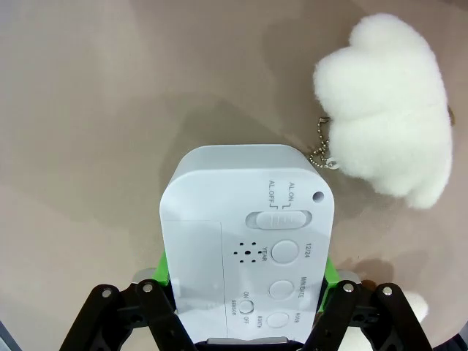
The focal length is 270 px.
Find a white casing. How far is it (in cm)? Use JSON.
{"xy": [241, 199], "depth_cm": 9.3}
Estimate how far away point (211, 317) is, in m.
0.109
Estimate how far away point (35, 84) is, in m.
0.124
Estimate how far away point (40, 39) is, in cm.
11.5
